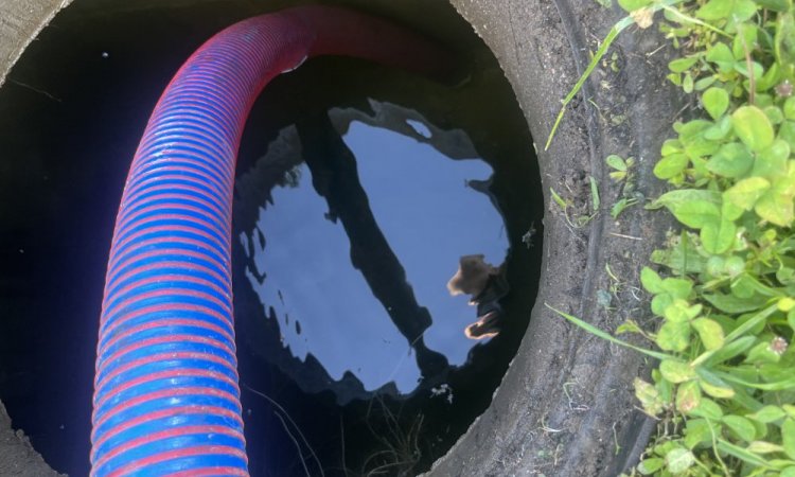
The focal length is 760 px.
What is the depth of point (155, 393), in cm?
62.4
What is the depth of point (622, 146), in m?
0.710
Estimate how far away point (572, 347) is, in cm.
75.5
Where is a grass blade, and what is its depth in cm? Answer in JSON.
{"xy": [607, 335], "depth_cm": 61.5}
